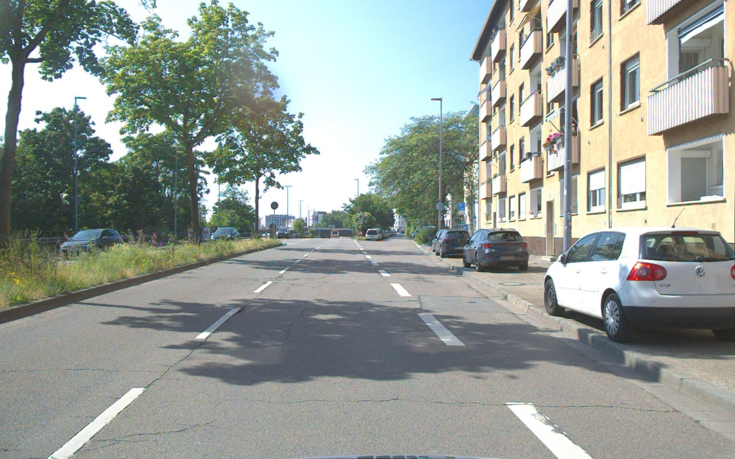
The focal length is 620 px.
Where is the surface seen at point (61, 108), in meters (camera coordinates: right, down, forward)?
(-23.67, -8.49, 46.91)

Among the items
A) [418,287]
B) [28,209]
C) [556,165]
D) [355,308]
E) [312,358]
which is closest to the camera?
[312,358]

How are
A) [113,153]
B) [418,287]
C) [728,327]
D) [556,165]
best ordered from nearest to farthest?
[728,327] → [418,287] → [556,165] → [113,153]

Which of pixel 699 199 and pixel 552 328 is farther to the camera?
pixel 699 199

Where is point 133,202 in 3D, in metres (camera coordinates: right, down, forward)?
(-23.48, -2.13, 60.34)

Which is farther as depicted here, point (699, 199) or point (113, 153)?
point (113, 153)

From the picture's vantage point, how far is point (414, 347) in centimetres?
803

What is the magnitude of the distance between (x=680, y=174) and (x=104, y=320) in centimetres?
1380

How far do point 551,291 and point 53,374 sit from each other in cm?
799

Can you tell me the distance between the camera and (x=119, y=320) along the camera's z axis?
9737 mm

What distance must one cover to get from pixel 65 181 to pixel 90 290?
36.1 m

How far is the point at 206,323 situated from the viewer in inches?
384

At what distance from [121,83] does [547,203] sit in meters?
19.0

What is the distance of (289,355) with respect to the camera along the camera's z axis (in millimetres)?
7282

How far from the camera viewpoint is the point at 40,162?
4235cm

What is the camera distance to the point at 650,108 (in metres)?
16.0

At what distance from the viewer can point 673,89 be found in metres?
14.8

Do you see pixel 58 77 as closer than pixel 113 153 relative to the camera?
Yes

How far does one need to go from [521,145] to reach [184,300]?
25294 millimetres

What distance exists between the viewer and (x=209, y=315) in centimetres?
1043

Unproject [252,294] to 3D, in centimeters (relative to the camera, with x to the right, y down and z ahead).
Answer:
(-269, 146, 1374)

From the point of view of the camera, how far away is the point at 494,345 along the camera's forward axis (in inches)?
327

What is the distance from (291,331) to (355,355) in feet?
6.12
